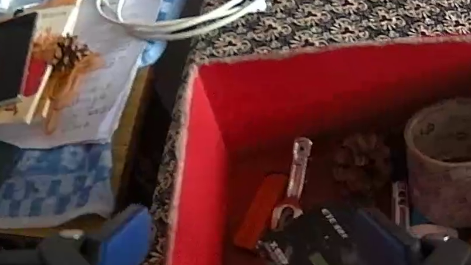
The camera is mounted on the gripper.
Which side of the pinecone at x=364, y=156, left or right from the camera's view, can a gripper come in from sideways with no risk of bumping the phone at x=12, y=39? Right
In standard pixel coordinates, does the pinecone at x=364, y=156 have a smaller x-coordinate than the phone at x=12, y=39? No
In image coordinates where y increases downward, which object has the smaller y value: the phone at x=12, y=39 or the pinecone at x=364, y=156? The phone
